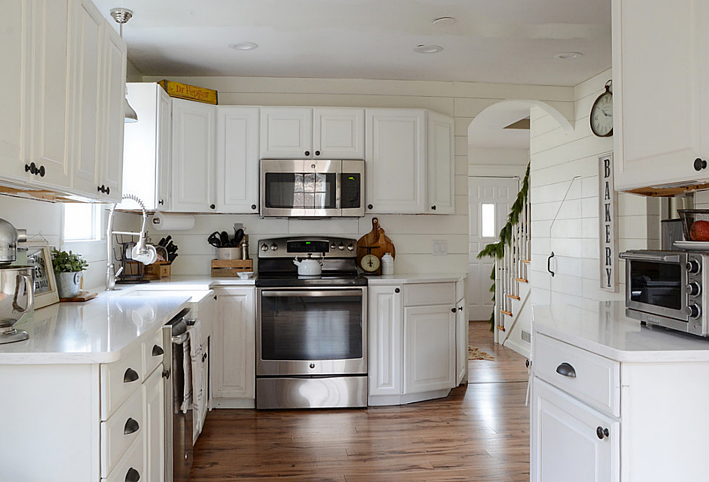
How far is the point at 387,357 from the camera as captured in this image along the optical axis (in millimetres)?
4188

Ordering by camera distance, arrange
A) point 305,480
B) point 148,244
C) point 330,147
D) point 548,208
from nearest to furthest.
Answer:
point 305,480 < point 148,244 < point 330,147 < point 548,208

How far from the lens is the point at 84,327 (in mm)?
2025

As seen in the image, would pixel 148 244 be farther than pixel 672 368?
Yes

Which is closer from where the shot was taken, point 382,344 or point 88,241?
point 88,241

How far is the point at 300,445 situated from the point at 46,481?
6.56 feet

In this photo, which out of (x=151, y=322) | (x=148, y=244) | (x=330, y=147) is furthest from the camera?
(x=330, y=147)

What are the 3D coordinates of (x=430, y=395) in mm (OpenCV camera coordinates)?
(570, 1161, 4391)

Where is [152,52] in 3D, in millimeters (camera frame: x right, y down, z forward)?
(-1418, -1319, 4105)

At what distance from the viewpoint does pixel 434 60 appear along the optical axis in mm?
4297

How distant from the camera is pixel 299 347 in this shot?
411 centimetres

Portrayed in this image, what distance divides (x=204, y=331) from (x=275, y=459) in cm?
85

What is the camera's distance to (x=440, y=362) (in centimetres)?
435

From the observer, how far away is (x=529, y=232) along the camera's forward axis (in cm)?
627

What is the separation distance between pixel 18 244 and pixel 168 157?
5.55ft

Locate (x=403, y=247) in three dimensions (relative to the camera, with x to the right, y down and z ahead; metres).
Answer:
(0.40, 0.05, 4.82)

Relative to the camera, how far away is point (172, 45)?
12.9 feet

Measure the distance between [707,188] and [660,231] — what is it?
6.41 feet

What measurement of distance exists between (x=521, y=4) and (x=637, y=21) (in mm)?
1224

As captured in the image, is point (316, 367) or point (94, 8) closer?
point (94, 8)

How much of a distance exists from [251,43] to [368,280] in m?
1.80

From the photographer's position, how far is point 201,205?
430cm

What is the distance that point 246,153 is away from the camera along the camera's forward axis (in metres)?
4.39
